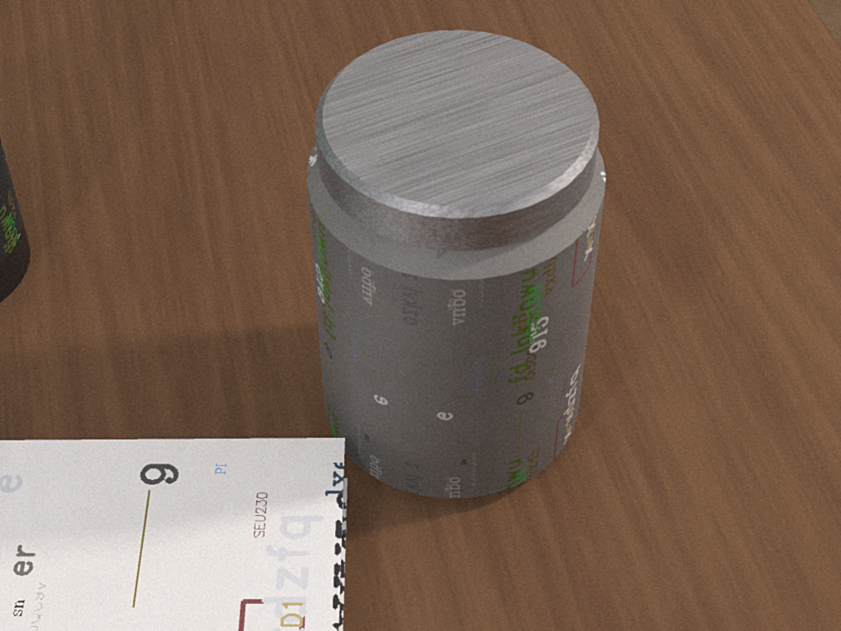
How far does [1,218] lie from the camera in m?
0.48

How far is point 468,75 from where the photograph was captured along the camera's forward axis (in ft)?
1.29

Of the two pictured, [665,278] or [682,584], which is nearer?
[682,584]

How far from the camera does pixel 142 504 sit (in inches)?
16.56

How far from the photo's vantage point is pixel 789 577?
429mm

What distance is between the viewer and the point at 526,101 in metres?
0.39

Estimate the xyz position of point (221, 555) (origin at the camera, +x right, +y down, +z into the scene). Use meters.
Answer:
(-0.054, 0.065, 0.409)

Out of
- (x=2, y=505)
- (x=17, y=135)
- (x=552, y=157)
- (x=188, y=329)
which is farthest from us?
(x=17, y=135)

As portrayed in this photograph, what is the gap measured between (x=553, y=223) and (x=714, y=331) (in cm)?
13.6

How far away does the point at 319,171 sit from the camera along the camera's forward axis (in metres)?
0.39

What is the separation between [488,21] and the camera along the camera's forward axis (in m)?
0.60

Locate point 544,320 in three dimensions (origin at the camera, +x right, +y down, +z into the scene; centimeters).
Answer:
(3.2, 0.1, 39.3)

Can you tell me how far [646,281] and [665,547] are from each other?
0.10m

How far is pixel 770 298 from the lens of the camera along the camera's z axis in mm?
500

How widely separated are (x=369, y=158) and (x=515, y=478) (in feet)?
0.38

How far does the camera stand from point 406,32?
597mm

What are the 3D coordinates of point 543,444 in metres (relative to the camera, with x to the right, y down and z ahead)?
(0.035, 0.037, 0.437)

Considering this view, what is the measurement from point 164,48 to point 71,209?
9.3 cm

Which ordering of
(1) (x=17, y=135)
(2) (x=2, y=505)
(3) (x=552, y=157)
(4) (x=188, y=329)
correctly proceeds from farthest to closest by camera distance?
(1) (x=17, y=135) > (4) (x=188, y=329) > (2) (x=2, y=505) > (3) (x=552, y=157)

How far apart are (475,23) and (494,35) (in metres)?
0.20

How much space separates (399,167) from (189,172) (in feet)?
0.63

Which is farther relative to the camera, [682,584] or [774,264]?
[774,264]

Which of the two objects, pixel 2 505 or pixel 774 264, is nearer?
pixel 2 505
